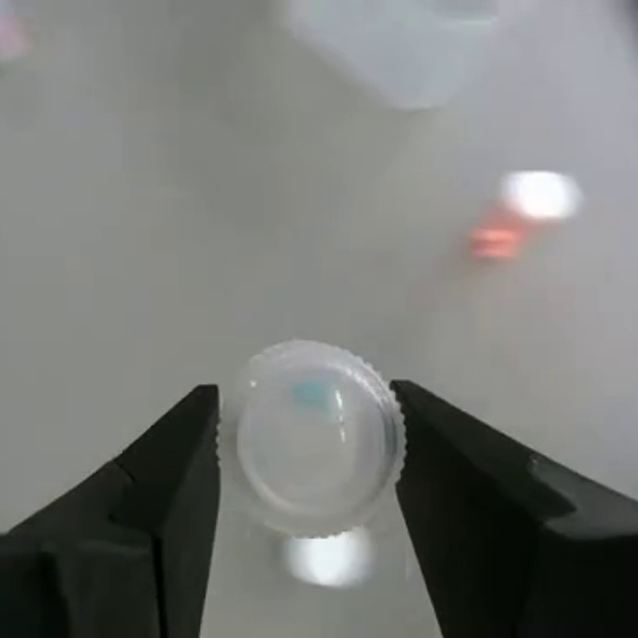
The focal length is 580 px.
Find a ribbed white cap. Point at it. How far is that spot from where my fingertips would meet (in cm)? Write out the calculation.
Where the fingertips would meet: at (316, 411), depth ≈ 10.9 cm
Ribbed white cap: at (312, 436), depth ≈ 9.5 cm
Forward = object depth − fingertip depth = 9.5 − 10.9 = -1.4 cm
Right of the fingertips ≈ -0.2 cm
Down from the fingertips ≈ 0.2 cm
Distance = √(forward² + right² + down²) = √((-1.4)² + (-0.2)² + 0.2²) = 1.4 cm
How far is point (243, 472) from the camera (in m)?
0.094
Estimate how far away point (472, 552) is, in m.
0.074
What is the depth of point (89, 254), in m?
0.312
